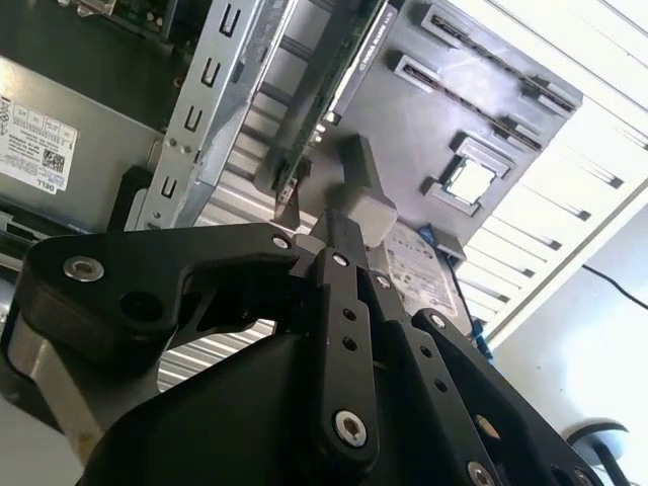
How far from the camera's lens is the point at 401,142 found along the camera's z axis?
13.67 inches

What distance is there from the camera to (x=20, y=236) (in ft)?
0.71

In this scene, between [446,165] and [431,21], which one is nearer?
[431,21]

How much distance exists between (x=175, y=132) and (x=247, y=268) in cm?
10.9

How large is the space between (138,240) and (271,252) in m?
0.04

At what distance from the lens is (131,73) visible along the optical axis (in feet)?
0.78

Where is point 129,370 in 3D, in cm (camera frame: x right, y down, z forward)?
(-3.3, 2.2, 6.7)

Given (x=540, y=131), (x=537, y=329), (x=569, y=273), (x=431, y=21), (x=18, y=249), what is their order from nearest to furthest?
(x=18, y=249) < (x=431, y=21) < (x=540, y=131) < (x=569, y=273) < (x=537, y=329)

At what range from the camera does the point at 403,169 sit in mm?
360

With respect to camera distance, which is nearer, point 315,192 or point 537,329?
point 315,192

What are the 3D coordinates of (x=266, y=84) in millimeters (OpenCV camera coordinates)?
(-47, -131, 331)

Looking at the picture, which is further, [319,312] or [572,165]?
[572,165]

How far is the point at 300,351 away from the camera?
8.4 cm

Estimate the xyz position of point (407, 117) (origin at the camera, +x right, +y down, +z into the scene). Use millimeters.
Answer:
(71, -105, 336)

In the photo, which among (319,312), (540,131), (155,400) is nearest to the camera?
(155,400)

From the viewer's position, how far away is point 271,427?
64 mm

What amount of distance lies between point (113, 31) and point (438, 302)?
30.6 centimetres

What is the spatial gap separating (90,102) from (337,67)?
0.505 ft

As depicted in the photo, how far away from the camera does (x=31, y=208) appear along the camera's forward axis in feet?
0.72

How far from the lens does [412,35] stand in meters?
0.30

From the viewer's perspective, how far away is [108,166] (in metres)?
0.21

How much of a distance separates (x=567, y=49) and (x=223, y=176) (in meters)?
0.31

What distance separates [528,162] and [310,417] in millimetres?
362
